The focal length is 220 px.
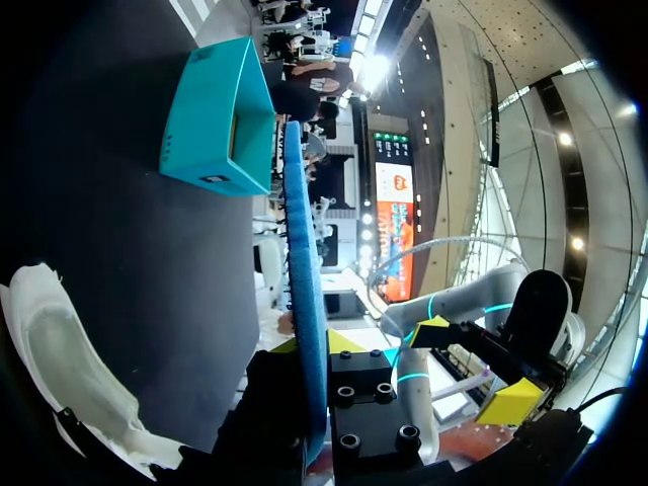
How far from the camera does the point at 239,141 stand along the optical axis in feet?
2.004

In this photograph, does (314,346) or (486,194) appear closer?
(314,346)

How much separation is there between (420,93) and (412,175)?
9.188 feet

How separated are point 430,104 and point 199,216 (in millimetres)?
6792

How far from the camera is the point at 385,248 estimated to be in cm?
651.9

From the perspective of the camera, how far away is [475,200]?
169.92 inches

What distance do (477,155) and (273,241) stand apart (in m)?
5.279

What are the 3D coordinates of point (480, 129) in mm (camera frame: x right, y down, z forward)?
(3885, -2923, 3566)

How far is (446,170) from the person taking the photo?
477.2 cm

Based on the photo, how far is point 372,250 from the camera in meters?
6.649

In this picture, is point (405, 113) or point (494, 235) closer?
point (494, 235)

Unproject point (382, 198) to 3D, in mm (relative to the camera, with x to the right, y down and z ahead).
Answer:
(1854, -1518, 6323)

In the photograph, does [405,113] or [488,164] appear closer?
[488,164]

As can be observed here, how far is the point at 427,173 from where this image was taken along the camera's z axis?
217.23 inches

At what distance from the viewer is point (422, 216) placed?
596.4 centimetres

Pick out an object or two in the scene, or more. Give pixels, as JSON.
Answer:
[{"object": "insole", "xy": [304, 284]}]

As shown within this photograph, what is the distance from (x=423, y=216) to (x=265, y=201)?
201.98 inches

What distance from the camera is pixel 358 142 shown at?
19.966 feet
